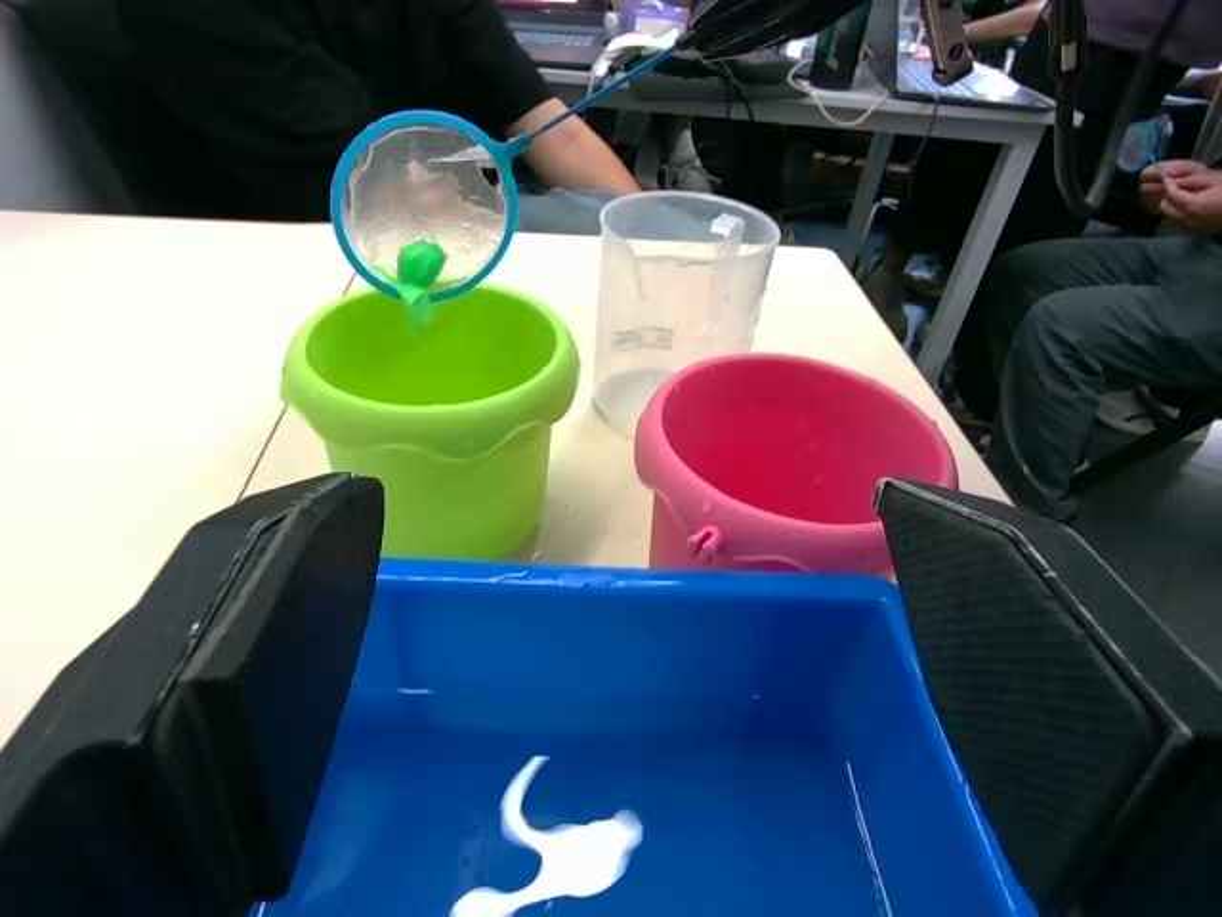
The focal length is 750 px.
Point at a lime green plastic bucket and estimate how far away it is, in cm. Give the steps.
Location: (443, 411)
Edges: (310, 423), (552, 423)
Span in pixels = 552 - 310 = 242 px
Actual span: about 8.4 cm
Depth = focal length * actual span / span in pixels = 750 * 8.4 / 242 = 26.0 cm
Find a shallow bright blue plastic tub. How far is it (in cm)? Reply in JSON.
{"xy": [749, 711], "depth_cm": 23.9}
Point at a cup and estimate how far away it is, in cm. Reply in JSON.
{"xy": [707, 291], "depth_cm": 35.9}
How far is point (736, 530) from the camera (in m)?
0.218
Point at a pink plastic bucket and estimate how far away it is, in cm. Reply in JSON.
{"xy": [766, 449], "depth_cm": 31.4}
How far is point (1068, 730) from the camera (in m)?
0.062
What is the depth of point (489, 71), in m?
0.924
